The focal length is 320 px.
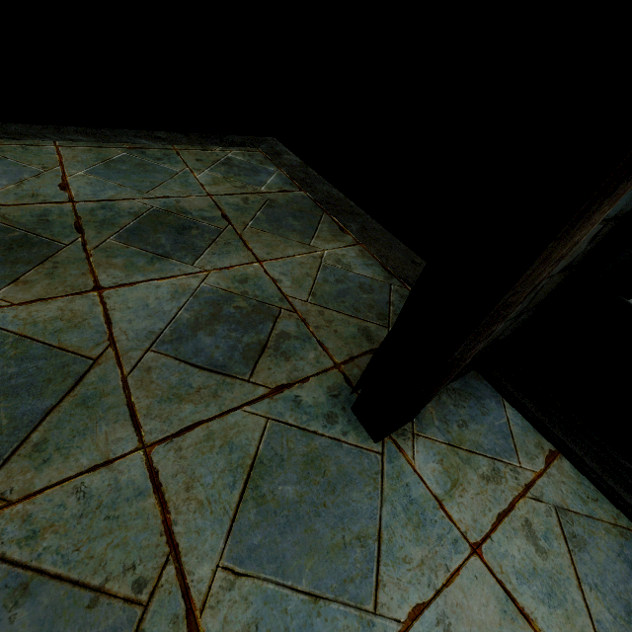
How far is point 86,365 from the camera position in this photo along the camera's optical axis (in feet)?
5.78

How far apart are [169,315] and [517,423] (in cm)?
251

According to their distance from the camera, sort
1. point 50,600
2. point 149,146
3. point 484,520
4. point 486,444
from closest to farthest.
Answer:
point 50,600 → point 484,520 → point 486,444 → point 149,146

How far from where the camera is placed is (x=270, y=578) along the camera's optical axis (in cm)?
131

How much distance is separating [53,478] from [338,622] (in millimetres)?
1341

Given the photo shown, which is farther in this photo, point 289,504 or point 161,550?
point 289,504

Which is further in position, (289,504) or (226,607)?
(289,504)

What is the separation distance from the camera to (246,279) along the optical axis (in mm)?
2580

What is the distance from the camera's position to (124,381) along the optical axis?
1.75 meters

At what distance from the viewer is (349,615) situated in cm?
129

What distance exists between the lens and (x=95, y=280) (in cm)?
220

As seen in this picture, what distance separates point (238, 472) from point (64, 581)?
705mm

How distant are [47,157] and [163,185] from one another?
1.12m

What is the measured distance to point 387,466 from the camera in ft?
5.78

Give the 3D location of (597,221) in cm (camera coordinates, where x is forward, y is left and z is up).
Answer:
(103, -92, 31)

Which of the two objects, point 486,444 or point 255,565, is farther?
point 486,444

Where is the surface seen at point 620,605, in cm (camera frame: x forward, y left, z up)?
(155, -149, -142)

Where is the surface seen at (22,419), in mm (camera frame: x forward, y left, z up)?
(1507, 1401, -492)

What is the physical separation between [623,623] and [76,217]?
4.28 m

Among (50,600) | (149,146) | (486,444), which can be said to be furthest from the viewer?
(149,146)

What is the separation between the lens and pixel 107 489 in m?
1.39

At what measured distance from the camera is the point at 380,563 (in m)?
1.44

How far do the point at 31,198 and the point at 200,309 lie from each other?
6.19ft
